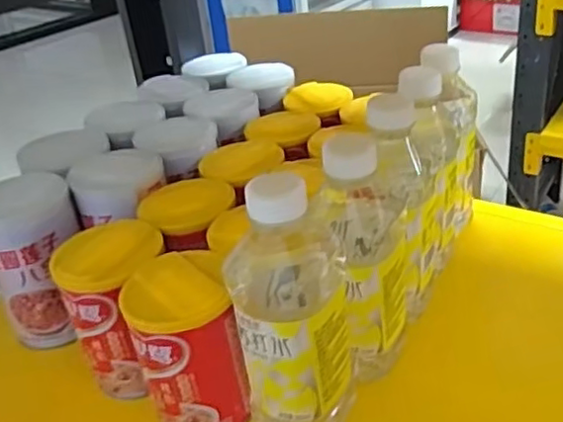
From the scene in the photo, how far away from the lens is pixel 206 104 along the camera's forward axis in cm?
58.4

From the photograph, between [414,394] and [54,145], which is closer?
[414,394]

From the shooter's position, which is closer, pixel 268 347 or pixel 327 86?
pixel 268 347

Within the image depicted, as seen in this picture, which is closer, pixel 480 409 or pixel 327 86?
pixel 480 409

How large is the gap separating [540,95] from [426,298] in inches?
44.94

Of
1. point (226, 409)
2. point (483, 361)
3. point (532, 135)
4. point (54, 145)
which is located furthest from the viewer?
point (532, 135)

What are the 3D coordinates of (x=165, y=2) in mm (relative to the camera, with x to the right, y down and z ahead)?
(-114, -210, 661)

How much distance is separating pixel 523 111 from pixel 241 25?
0.859 metres

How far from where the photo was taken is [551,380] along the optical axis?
0.418 meters

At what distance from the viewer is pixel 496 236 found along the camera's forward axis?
1.765 feet

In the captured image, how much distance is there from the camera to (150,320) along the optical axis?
1.192 ft

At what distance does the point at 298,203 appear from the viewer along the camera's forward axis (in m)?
0.338

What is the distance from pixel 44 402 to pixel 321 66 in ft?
4.736

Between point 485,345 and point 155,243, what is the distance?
0.244 meters

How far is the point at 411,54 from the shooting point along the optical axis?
1.672m

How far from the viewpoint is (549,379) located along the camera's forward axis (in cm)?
41.9

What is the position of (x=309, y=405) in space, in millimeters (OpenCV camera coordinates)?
(17, 110, 369)

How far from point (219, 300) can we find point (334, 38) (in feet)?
5.012

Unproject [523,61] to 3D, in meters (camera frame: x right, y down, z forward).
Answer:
(0.555, -0.344, 1.393)

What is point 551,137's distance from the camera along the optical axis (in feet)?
4.762

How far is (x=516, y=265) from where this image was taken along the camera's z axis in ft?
1.670

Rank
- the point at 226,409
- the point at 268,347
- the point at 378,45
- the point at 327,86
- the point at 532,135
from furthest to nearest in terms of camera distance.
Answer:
the point at 378,45, the point at 532,135, the point at 327,86, the point at 226,409, the point at 268,347
